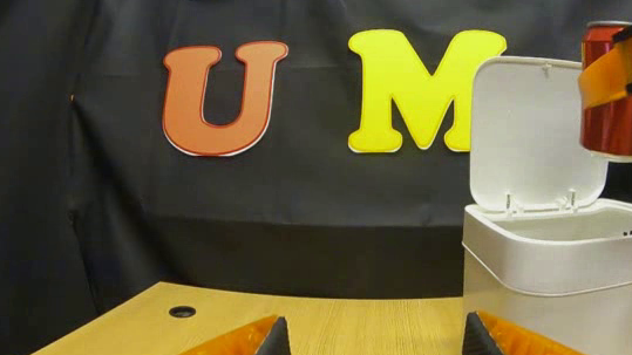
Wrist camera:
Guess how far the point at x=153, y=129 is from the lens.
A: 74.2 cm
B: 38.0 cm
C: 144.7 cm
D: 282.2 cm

A

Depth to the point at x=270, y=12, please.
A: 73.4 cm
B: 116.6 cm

A

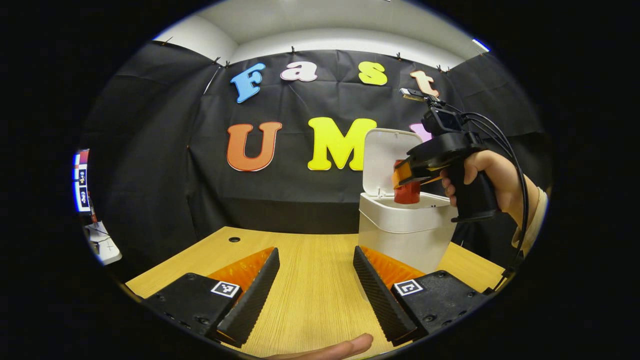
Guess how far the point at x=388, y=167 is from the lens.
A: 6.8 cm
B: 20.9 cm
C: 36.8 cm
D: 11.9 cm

C

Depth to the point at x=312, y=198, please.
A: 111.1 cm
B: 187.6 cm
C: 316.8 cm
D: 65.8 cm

D

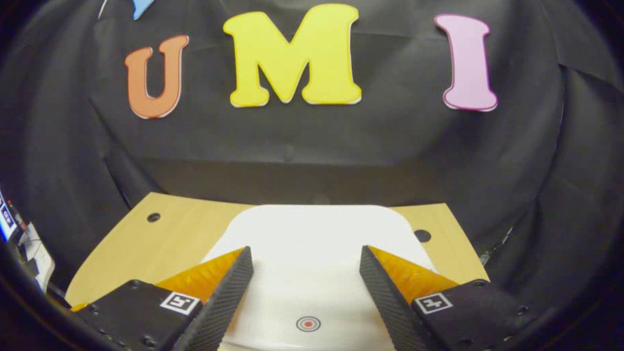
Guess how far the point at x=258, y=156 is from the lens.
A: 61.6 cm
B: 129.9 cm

A

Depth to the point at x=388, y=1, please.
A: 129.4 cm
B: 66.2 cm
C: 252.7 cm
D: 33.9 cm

D

